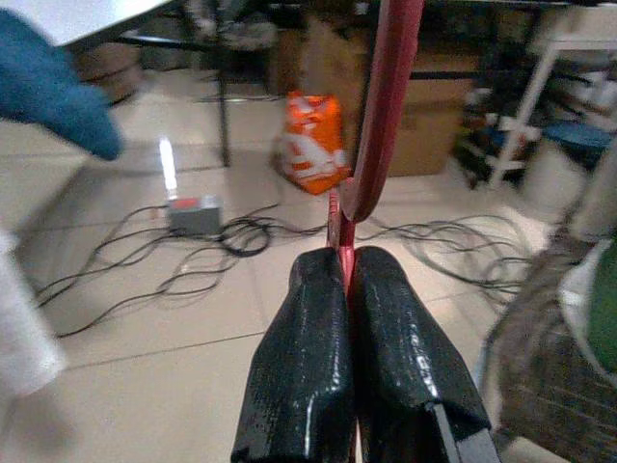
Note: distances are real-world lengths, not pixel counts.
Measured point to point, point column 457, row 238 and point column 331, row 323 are 1308 mm apart.
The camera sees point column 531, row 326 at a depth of 545 mm.
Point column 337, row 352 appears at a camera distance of 61 mm.
